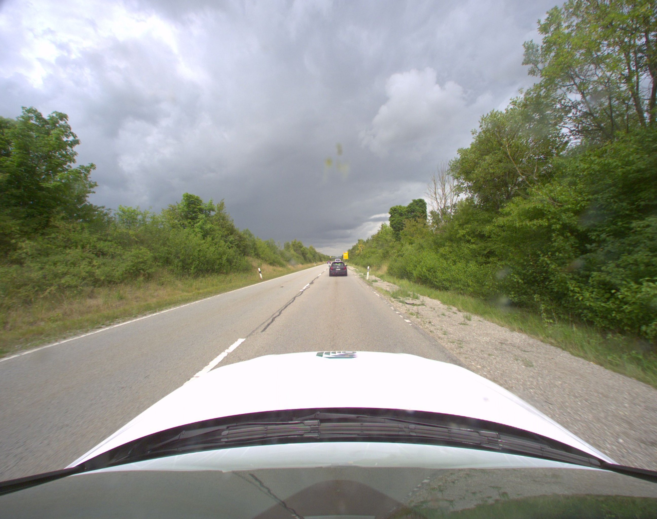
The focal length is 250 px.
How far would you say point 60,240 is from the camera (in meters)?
10.5

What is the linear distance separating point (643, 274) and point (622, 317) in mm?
837

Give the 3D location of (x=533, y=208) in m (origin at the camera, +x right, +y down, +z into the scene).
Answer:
(5.07, -1.23, 6.21)

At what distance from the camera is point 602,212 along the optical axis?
522cm

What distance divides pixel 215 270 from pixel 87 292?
1085 centimetres

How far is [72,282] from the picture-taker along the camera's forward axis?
9.18m

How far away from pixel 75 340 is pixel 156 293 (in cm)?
841

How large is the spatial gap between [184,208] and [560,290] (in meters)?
24.8

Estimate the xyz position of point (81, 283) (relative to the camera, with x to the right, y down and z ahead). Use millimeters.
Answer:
(-9802, 987, 9566)

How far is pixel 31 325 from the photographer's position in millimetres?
6995

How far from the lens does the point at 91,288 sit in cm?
984

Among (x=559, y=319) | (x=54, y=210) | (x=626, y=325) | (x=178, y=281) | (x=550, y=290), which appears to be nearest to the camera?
(x=626, y=325)

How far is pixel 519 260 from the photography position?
7.71m

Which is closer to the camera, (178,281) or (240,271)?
(178,281)

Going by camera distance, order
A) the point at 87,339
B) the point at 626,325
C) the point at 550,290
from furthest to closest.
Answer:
the point at 550,290, the point at 87,339, the point at 626,325

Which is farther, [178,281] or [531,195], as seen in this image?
[178,281]

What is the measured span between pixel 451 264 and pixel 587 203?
20.8 ft

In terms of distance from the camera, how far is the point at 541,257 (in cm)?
668

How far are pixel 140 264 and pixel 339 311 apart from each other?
11740 mm

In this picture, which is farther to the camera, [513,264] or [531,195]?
[513,264]

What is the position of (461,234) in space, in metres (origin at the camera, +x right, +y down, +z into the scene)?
(6.69, -1.19, 12.85)

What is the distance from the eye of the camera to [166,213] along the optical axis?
20.6 meters

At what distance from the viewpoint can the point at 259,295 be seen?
1112cm
